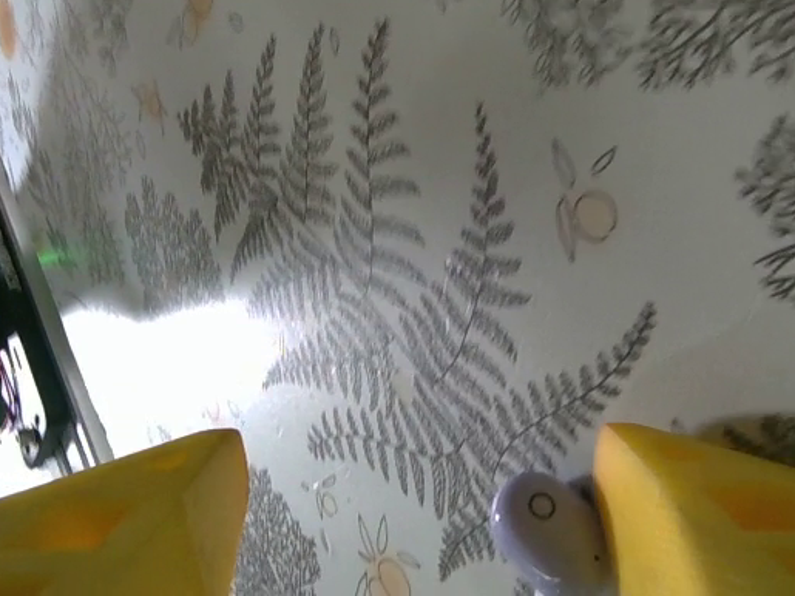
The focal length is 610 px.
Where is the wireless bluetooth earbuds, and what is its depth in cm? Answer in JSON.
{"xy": [545, 528], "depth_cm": 9.2}
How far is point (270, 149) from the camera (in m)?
0.15
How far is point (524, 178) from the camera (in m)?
0.10
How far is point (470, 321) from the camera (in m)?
0.11
